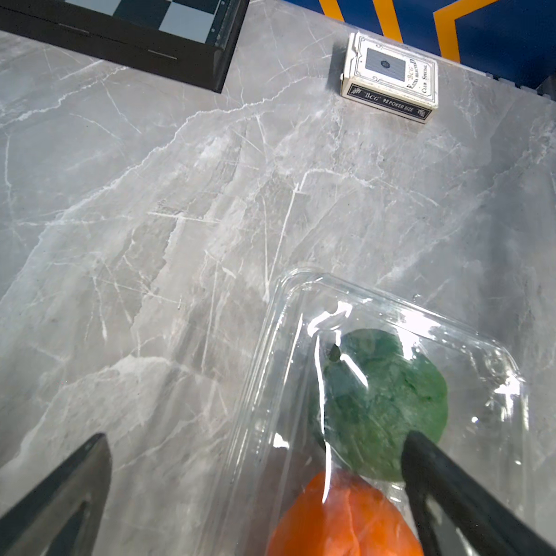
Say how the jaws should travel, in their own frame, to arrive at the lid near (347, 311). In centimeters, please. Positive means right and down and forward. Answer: (6.1, 3.4, 12.3)
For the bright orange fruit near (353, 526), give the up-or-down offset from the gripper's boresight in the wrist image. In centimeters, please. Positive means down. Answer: 5.9
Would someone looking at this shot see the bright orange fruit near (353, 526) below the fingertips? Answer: yes
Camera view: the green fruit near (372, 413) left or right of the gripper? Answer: right
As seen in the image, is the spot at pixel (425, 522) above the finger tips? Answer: no
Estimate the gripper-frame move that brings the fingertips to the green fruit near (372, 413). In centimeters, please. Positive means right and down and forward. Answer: (5.6, 4.1, 4.7)
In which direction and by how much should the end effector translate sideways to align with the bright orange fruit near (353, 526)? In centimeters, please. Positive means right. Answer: 3.9
